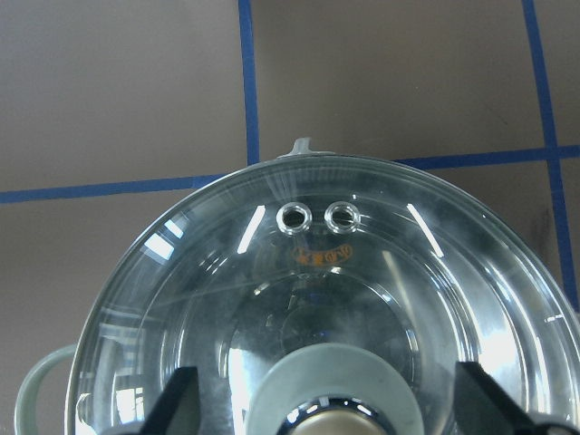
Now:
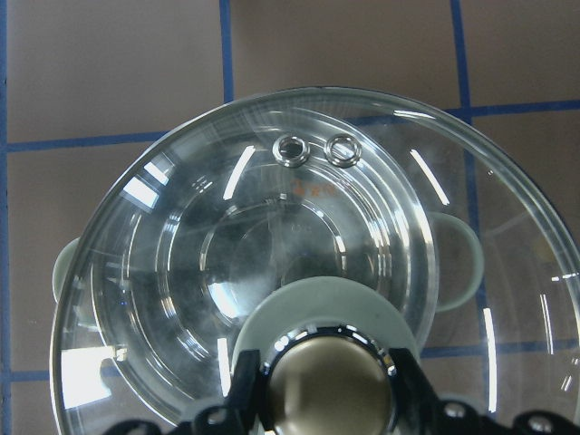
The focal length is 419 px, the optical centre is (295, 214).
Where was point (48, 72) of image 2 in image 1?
[25, 104]
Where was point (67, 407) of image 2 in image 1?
out of view
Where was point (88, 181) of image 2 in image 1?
[73, 241]
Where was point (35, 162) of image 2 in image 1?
[7, 217]
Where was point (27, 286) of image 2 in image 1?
out of view
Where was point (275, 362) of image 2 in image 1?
moved
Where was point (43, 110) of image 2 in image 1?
[19, 150]
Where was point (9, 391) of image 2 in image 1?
out of view
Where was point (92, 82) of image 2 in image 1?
[81, 116]
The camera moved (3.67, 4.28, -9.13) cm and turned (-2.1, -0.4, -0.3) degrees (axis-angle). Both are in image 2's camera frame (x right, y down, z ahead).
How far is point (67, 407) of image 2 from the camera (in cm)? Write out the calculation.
Same point in image 1: out of view, so can't triangulate
Depth by eye ≈ 19.6 cm
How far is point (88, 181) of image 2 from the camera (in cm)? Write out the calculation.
Same point in image 1: (73, 241)
Lens distortion: small
Corrected for the turn = (73, 241) rotated by (2.1, 0.4, 0.3) degrees = (77, 224)
Shift in y = 224 - 181 = 43 px
Pixels from centre = 224 - 214 = 10 px
Depth = (focal length × move down - pixels from centre × move ahead) / shift = (419 × 4.28 - 10 × (-9.13)) / 43 = (1793.32 - (-91.3)) / 43 = 1884.62 / 43 = 43.8 cm
